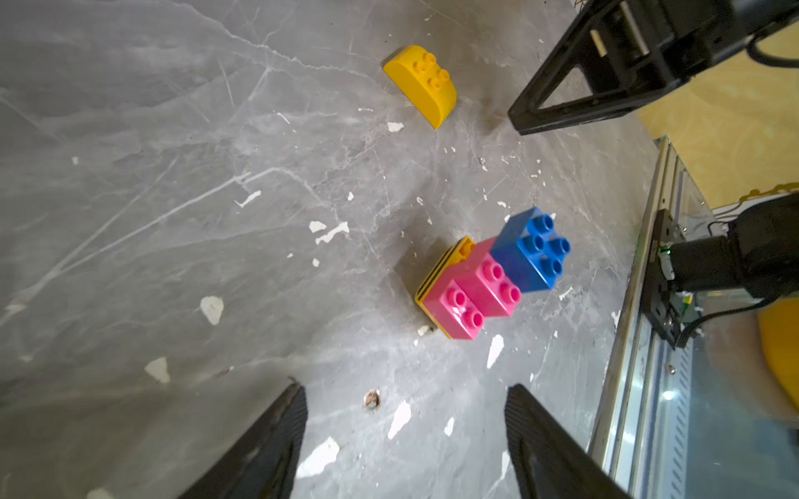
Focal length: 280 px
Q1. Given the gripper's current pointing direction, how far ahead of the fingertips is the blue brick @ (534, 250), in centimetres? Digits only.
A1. 6.0

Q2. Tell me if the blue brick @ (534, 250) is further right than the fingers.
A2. yes

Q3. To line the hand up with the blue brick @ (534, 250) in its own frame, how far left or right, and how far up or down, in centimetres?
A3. 6.6 to the right / 2.1 up

